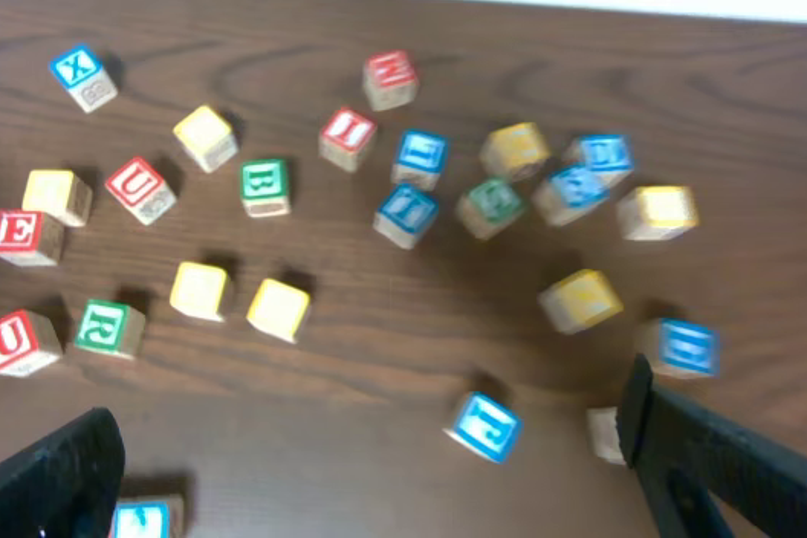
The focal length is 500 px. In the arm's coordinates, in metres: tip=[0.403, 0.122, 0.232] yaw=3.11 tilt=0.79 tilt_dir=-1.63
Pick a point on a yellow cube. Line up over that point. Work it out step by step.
Yellow cube: at (278, 309)
Going straight down, the gripper lands at: (347, 446)
Offset right in the picture ~ -0.046 m
Offset up in the picture ~ 0.082 m
Picture right, in the arm's axes = (cos(yaw), sin(yaw)) = (cos(3.11), sin(3.11)) = (-1.000, 0.032)
Picture up, in the arm's axes = (-sin(yaw), cos(yaw)) = (-0.032, -1.000)
Move = offset right * picture right + offset up * picture up = -0.046 * (-1.000, 0.032) + 0.082 * (-0.032, -1.000) = (0.043, -0.083) m
Goal = tip + move = (0.403, 0.122) + (0.043, -0.083) = (0.446, 0.039) m
Distance to move = sqrt(0.043**2 + (-0.083)**2) = 0.093 m
Lined up before moving (within 0.02 m)? 0.093 >= 0.02, so no
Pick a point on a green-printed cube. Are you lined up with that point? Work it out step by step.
Green-printed cube: at (265, 191)
Going straight down, the gripper lands at: (347, 446)
Offset right in the picture ~ -0.061 m
Offset up in the picture ~ 0.165 m
Picture right, in the arm's axes = (cos(yaw), sin(yaw)) = (cos(3.11), sin(3.11)) = (-1.000, 0.032)
Picture up, in the arm's axes = (-sin(yaw), cos(yaw)) = (-0.032, -1.000)
Move = offset right * picture right + offset up * picture up = -0.061 * (-1.000, 0.032) + 0.165 * (-0.032, -1.000) = (0.056, -0.167) m
Goal = tip + move = (0.403, 0.122) + (0.056, -0.167) = (0.459, -0.045) m
Distance to move = sqrt(0.056**2 + (-0.167)**2) = 0.176 m
Lined up (within 0.02 m)? 0.176 >= 0.02, so no
